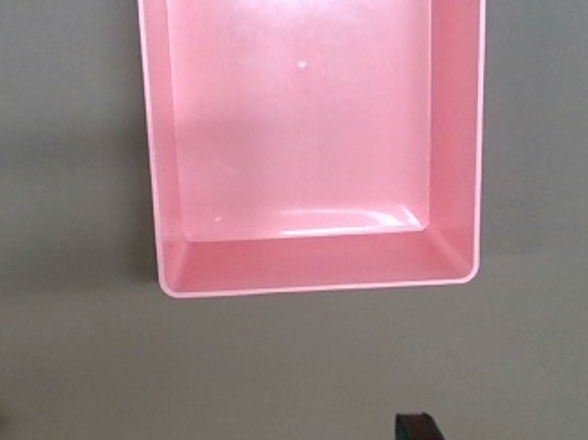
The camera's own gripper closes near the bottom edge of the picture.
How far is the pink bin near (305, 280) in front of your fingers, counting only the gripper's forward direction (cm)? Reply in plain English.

The along-axis distance from the fingertips to the pink bin near (305, 280) works out to 36.5 centimetres.

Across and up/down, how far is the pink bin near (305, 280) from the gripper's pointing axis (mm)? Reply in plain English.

The alignment correction needed for the pink bin near (305, 280) in the tool frame is 67 millimetres right and 66 millimetres down.

